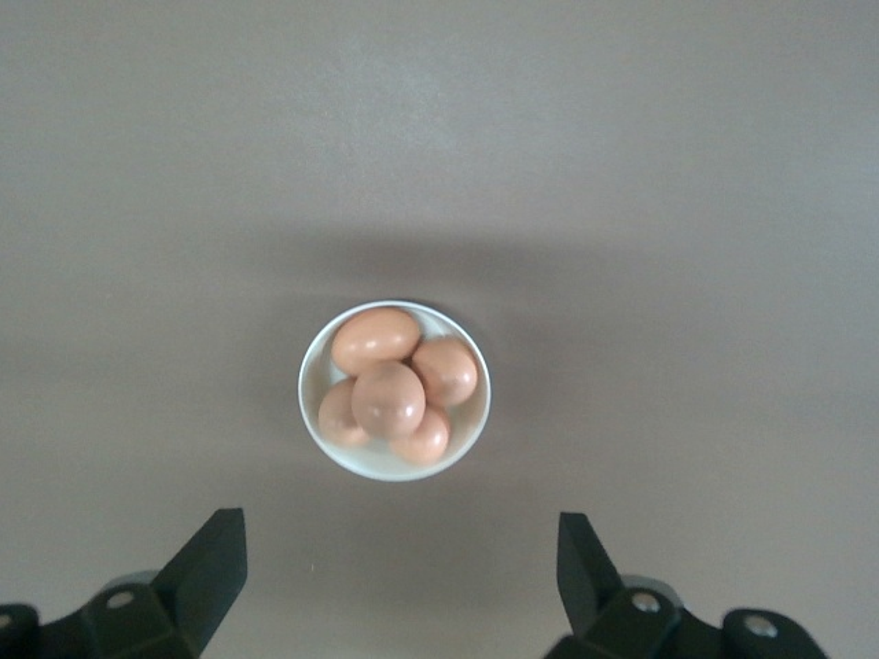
(1) How should the gripper move laterally to line up with the egg at [382, 332]: to the right or to the left?
Solution: left
(2) Determine whether the gripper fingers lie to the left or right of the bowl at [371, 460] in image coordinates.
Solution: right
(3) To reach the egg at [382, 332], which vertical direction in the picture must the bowl at [371, 460] travel?
Solution: up
